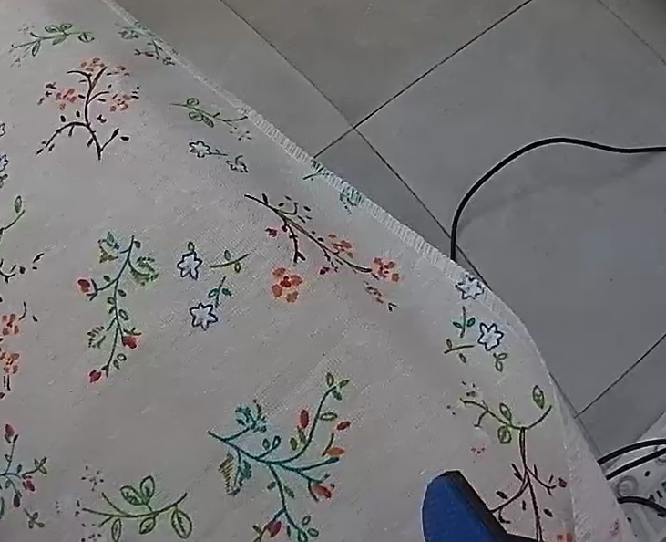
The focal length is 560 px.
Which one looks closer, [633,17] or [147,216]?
[147,216]

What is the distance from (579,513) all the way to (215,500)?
119mm

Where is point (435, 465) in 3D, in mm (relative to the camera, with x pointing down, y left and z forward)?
(57, -33, 161)

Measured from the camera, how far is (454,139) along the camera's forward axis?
46.9 centimetres

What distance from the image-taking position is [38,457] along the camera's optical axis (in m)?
0.181

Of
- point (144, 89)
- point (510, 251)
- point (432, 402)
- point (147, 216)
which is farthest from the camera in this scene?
point (510, 251)

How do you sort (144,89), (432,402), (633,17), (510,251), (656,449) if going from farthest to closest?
(633,17) → (510,251) → (656,449) → (144,89) → (432,402)

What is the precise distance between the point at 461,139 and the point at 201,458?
1.234ft

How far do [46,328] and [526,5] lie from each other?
51.5cm

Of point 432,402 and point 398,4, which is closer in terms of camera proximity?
point 432,402

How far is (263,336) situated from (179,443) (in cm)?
4.6

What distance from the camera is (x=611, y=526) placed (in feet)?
0.493

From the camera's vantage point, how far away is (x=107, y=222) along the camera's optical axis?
199 mm

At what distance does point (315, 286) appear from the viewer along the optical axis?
18.1 cm

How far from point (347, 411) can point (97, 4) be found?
253mm

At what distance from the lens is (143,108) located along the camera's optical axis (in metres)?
0.211

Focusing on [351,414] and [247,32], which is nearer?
[351,414]

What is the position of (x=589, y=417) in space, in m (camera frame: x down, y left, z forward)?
(0.106, -0.207, 0.400)

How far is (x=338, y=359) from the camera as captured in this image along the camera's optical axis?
0.174 meters

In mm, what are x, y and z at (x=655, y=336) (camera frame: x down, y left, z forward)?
(44, -268, 403)

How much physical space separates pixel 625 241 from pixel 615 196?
0.126 feet

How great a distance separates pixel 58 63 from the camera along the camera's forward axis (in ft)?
0.736

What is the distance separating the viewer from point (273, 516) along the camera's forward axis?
0.165 m
